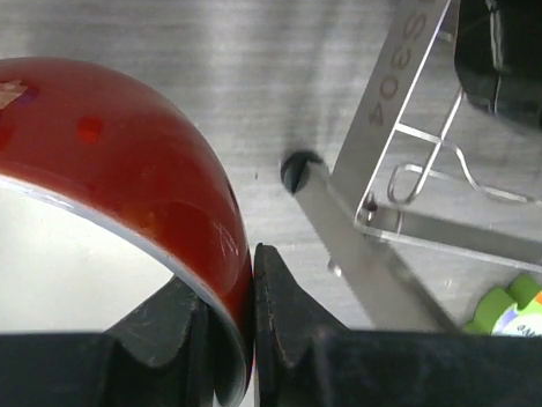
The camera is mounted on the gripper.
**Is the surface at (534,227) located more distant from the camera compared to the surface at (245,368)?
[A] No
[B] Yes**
[B]

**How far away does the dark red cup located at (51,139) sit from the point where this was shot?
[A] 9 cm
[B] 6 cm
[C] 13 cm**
[A]

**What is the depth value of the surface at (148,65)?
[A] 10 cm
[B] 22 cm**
[B]

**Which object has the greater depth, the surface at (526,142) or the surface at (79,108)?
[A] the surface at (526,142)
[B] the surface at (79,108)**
[A]

